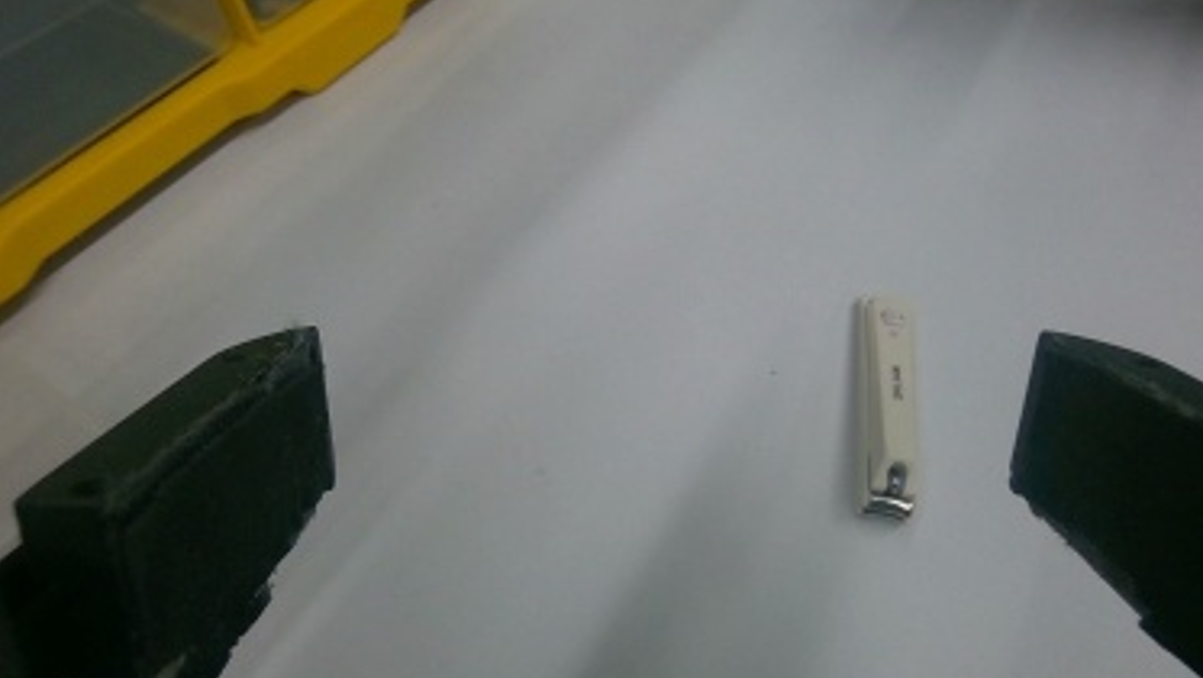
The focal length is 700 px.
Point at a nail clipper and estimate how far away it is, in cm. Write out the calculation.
Location: (888, 405)
Endpoints: (857, 407), (915, 406)
Size in the image = √((915 − 857)² + (407 − 406)²) = 58 px
Real size ≈ 1.5 cm
Distance from the camera = focal length × real size / size in the image = 700 × 1.5 / 58 = 18.1 cm
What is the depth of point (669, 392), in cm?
20.3
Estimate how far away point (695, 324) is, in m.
0.217
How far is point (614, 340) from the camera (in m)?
0.213
